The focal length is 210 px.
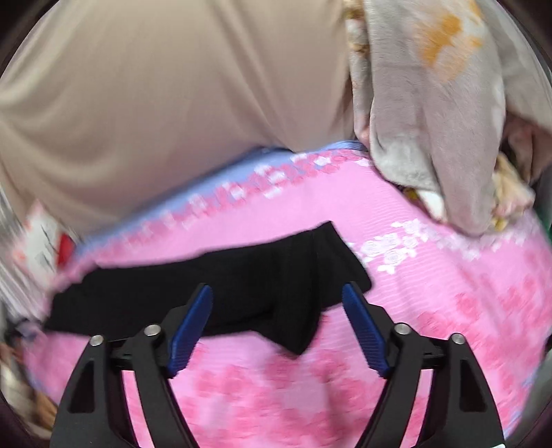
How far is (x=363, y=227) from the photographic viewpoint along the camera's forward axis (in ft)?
0.89

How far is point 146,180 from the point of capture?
1.497 ft

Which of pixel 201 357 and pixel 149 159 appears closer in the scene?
pixel 201 357

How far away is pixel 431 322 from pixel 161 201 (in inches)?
26.39

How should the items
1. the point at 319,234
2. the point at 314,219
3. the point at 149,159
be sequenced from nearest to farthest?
the point at 319,234
the point at 314,219
the point at 149,159

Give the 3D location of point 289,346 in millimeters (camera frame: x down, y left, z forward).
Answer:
(108, -11, 182)

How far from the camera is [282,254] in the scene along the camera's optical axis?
267 mm

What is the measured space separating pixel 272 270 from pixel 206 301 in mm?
160

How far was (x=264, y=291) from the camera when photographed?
23.6cm

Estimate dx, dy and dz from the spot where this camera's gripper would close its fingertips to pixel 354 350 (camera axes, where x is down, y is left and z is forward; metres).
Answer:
(0.068, -0.067, 0.031)

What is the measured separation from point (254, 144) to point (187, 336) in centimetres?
47.7

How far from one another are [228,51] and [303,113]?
0.683 feet

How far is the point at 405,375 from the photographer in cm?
4.7

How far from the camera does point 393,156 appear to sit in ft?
1.05

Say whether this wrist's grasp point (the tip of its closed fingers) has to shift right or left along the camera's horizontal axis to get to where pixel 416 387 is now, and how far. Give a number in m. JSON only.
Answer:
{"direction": "right", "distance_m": 0.040}

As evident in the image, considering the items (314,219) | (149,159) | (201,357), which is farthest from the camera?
(149,159)

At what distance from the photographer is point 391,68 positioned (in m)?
0.21

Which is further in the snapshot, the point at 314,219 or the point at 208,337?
the point at 314,219

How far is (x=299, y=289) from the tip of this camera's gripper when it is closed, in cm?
9.9

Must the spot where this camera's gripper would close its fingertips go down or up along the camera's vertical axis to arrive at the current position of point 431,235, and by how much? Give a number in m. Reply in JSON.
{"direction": "up", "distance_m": 0.033}

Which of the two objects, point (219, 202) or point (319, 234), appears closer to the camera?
point (319, 234)

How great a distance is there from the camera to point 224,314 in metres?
0.23

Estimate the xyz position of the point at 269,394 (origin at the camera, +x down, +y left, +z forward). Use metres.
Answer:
(0.143, 0.007, 0.150)

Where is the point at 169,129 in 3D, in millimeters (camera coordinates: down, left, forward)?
(-222, 231, 380)

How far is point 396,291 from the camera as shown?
18.8 cm

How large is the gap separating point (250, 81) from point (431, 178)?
0.38 metres

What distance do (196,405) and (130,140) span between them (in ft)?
1.66
